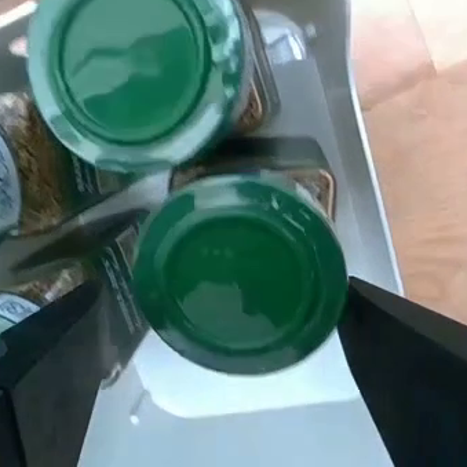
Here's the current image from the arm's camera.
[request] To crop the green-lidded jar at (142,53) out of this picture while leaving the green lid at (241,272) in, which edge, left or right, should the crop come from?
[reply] left
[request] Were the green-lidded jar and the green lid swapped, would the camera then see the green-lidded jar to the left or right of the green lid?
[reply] right
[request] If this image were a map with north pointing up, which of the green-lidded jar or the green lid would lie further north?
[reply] the green-lidded jar
